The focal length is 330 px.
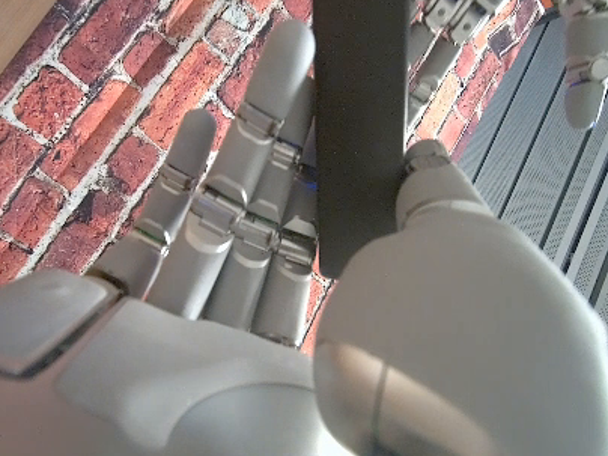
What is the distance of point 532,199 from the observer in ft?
5.342

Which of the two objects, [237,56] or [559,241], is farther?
[559,241]

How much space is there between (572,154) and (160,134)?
1790mm

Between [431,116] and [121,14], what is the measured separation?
27.24 inches

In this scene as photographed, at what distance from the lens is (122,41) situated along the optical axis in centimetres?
49.0

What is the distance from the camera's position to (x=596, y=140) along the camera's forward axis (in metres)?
1.606

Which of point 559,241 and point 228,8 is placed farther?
point 559,241

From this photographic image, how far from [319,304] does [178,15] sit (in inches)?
21.85

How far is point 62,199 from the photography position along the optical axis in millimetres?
465

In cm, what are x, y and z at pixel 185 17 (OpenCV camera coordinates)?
(-19.6, -31.9, 54.1)

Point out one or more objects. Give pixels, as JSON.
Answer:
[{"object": "stapler", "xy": [361, 95]}]

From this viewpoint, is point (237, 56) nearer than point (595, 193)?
Yes

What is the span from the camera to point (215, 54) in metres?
0.566

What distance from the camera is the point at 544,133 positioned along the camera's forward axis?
1762mm

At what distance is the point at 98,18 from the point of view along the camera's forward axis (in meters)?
0.467

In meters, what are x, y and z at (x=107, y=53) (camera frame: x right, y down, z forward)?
(-0.295, -0.241, 0.478)

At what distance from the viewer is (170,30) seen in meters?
0.531

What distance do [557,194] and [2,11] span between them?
1.872 m
